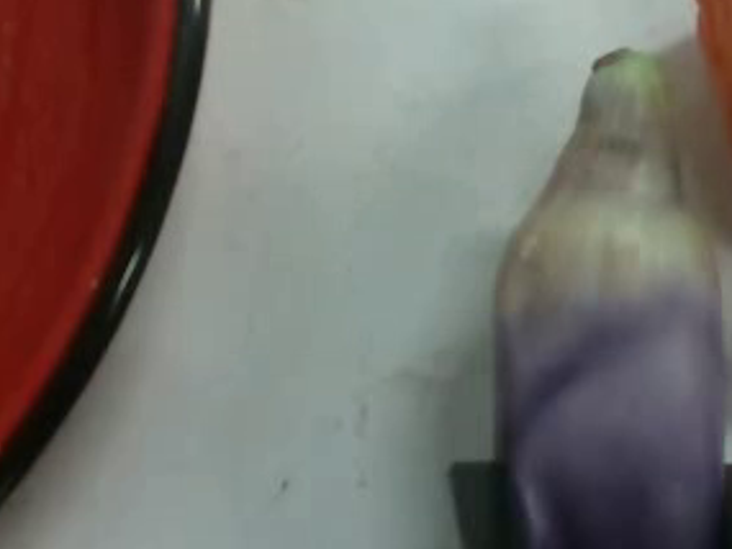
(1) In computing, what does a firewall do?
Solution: It monitors and filters network traffic to block unwanted connections.
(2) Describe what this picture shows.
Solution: A blurry close-up shows a purple eggplant with a pale top beside part of a red dish with a black rim, with a bit of something orange at the upper right edge.
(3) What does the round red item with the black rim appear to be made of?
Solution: Glossy plastic or lacquered material
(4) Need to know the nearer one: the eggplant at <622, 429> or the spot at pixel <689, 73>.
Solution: The eggplant at <622, 429>
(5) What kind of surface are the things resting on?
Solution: They are resting on a plain, whitish surface with a few small dark marks.
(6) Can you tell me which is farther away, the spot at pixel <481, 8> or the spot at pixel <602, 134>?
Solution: The spot at pixel <481, 8>
